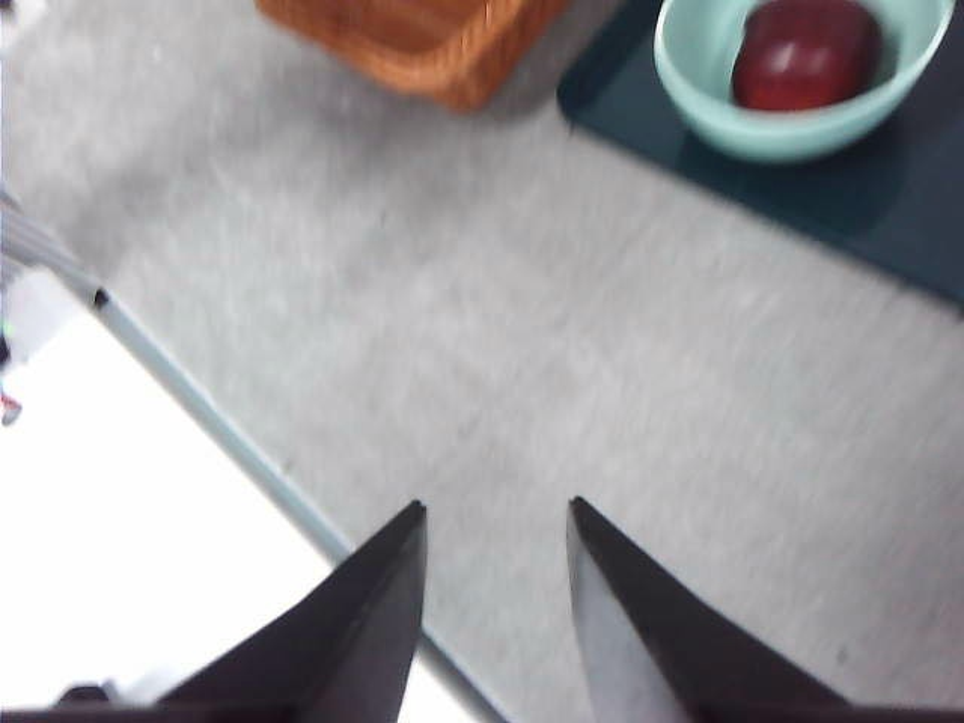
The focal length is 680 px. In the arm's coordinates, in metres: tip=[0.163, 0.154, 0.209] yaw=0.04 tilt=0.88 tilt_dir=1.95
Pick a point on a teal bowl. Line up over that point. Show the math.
Teal bowl: at (698, 41)
Going straight down, the gripper lands at: (658, 613)
Offset right in the image ≈ 0.049 m
Offset up in the image ≈ 0.271 m
Image right, in the arm's axes = (cos(yaw), sin(yaw)) = (cos(0.04), sin(0.04)) = (0.999, 0.040)
Image up, in the arm's axes = (-sin(yaw), cos(yaw)) = (-0.040, 0.999)
Move = offset right · image right + offset up · image up = 0.049 · (0.999, 0.040) + 0.271 · (-0.040, 0.999) = (0.038, 0.273) m
Goal = tip + move = (0.163, 0.154) + (0.038, 0.273) = (0.201, 0.427) m
Distance to move = √(0.038² + 0.273²) = 0.276 m
Lined up before the move (within 0.02 m)? 0.276 ≥ 0.02, so no
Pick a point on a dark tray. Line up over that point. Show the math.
Dark tray: at (884, 199)
Going straight down, the gripper lands at: (658, 613)
Offset right in the image ≈ 0.118 m
Offset up in the image ≈ 0.176 m
Image right, in the arm's axes = (cos(yaw), sin(yaw)) = (cos(0.04), sin(0.04)) = (0.999, 0.040)
Image up, in the arm's axes = (-sin(yaw), cos(yaw)) = (-0.040, 0.999)
Move = offset right · image right + offset up · image up = 0.118 · (0.999, 0.040) + 0.176 · (-0.040, 0.999) = (0.111, 0.181) m
Goal = tip + move = (0.163, 0.154) + (0.111, 0.181) = (0.274, 0.335) m
Distance to move = √(0.111² + 0.181²) = 0.212 m
Lined up before the move (within 0.02 m)? 0.212 ≥ 0.02, so no
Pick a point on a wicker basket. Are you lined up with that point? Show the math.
Wicker basket: at (449, 51)
Going straight down, the gripper lands at: (658, 613)
Offset right in the image ≈ -0.072 m
Offset up in the image ≈ 0.271 m
Image right, in the arm's axes = (cos(yaw), sin(yaw)) = (cos(0.04), sin(0.04)) = (0.999, 0.040)
Image up, in the arm's axes = (-sin(yaw), cos(yaw)) = (-0.040, 0.999)
Move = offset right · image right + offset up · image up = -0.072 · (0.999, 0.040) + 0.271 · (-0.040, 0.999) = (-0.083, 0.268) m
Goal = tip + move = (0.163, 0.154) + (-0.083, 0.268) = (0.080, 0.422) m
Distance to move = √((-0.083)² + 0.268²) = 0.281 m
Lined up (within 0.02 m)? 0.281 ≥ 0.02, so no
